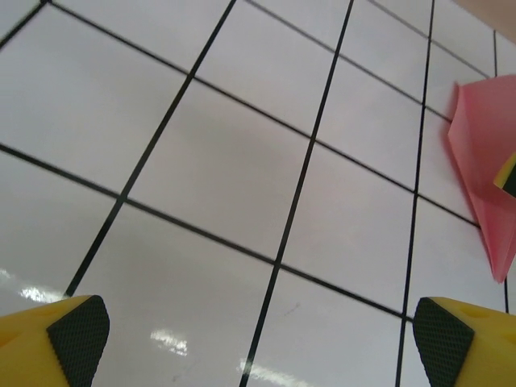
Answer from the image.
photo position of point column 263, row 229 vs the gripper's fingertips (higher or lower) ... higher
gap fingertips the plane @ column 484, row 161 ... 29.2 centimeters
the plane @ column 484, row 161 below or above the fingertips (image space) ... above
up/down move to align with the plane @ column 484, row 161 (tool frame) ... down by 2.9 centimeters
